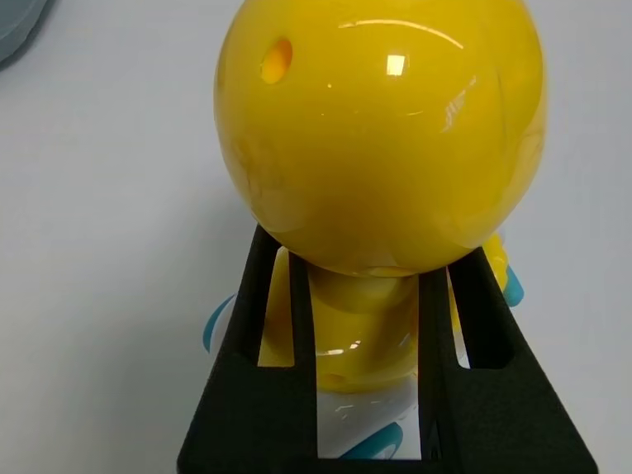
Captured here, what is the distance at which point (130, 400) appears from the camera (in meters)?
0.201

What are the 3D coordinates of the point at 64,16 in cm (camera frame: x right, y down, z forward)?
(-15.3, -13.3, 31.7)

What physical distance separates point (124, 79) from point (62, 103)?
0.035m

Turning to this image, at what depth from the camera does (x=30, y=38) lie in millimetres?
305

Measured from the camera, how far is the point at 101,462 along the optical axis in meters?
0.189

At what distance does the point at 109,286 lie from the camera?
0.225 meters

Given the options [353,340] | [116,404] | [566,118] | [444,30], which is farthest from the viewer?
[566,118]

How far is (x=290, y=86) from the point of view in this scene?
2.84 inches

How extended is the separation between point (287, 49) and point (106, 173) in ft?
0.673

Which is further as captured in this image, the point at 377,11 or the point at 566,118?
the point at 566,118

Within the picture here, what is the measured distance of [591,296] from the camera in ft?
0.762

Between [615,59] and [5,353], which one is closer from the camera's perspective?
[5,353]

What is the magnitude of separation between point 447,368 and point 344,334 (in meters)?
0.033

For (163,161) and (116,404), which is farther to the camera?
(163,161)

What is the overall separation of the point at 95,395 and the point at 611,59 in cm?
32.8

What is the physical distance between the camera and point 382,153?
0.233 feet

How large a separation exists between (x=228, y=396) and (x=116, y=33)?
29.3 centimetres

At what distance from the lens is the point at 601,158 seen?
0.902 ft

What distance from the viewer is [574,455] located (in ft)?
0.224

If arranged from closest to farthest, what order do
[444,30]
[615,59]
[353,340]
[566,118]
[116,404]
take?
[444,30], [353,340], [116,404], [566,118], [615,59]

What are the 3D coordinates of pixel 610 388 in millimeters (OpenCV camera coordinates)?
(115, 59, 211)

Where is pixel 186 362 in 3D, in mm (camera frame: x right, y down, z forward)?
(-51, 49, 210)

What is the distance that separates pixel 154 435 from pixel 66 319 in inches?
2.42
